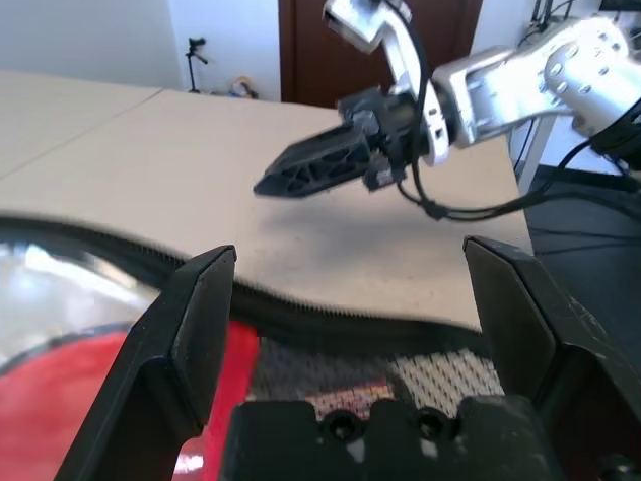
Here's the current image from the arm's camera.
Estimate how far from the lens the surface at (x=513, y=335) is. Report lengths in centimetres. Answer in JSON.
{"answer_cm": 8.9}
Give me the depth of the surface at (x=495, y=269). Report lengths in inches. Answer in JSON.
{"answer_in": 4.0}
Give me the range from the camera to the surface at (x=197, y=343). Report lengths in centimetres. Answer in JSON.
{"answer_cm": 9.0}
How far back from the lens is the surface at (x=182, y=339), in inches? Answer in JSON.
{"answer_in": 3.2}
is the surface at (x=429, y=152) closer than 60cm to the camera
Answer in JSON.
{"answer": true}
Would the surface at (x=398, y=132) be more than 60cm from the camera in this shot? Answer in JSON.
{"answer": false}
